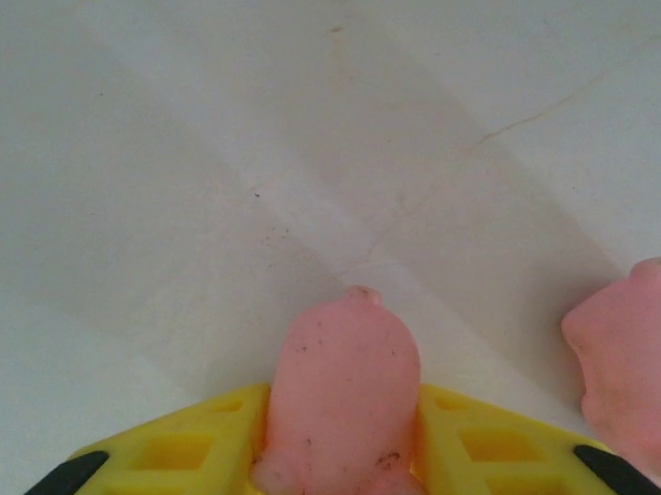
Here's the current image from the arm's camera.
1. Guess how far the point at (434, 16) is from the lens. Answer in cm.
10.5 centimeters
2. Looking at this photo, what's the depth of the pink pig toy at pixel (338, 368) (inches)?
3.0 inches
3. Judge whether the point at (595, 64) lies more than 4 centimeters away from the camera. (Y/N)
Y
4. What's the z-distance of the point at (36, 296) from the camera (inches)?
4.0 inches
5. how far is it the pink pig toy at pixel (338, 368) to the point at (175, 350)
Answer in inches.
1.7 inches
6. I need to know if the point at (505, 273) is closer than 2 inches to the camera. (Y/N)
N
